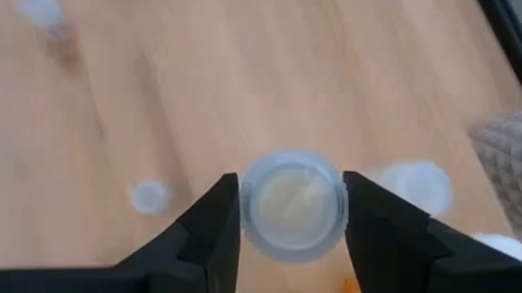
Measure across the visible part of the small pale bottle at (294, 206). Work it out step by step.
Physical span ≈ 3.0 cm
Opposite edges: (294, 150), (294, 262)
Span in pixels = 262 − 150 = 112 px
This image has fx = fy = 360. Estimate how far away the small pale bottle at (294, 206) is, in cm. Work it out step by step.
Distance from the camera = focal length × physical span / span in pixels = 360 × 3.0 / 112 = 9.6 cm
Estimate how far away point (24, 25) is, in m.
0.400
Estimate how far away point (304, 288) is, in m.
0.226
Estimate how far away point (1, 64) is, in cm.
38.9
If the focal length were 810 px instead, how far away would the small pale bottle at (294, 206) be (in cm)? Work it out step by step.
Distance from the camera = focal length × physical span / span in pixels = 810 × 3.0 / 112 = 21.7 cm
